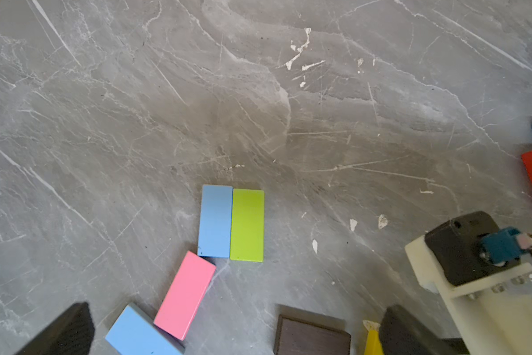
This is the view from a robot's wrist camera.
(1) The green block near column 247, row 225 stays put; if you carried the light blue block near column 145, row 346 there, would you move it right or left across the image?
Solution: Right.
(2) Is the gripper located right or left of the pink block near column 185, row 294 in the camera view?
Solution: Right.
(3) In the image, is the green block near column 247, row 225 up or down from the pink block near column 185, row 294?
Solution: Up.
(4) What vertical direction in the picture is the light blue block near column 145, row 346 from the green block near column 247, row 225, up or down?
Solution: Down.
